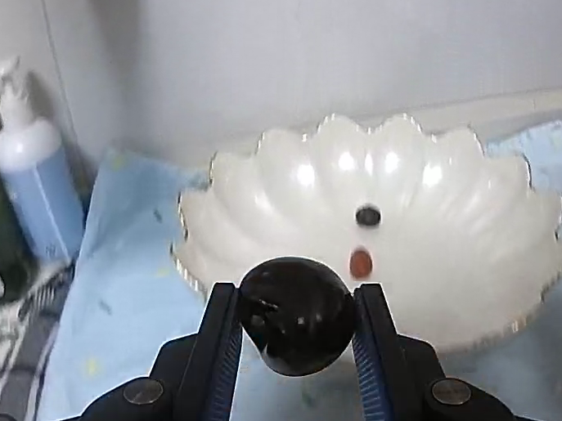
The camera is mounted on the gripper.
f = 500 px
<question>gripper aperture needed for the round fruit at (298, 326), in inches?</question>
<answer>Close to 1.0in.</answer>
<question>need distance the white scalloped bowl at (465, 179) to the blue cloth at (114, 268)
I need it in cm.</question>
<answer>I get 31.4cm.</answer>
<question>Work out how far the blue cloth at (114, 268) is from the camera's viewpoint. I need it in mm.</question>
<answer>It's roughly 404mm from the lens.</answer>
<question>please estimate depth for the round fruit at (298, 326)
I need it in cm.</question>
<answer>Roughly 10.9cm from the viewpoint.</answer>
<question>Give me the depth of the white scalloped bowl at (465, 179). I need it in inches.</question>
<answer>It's 16.7in away.</answer>
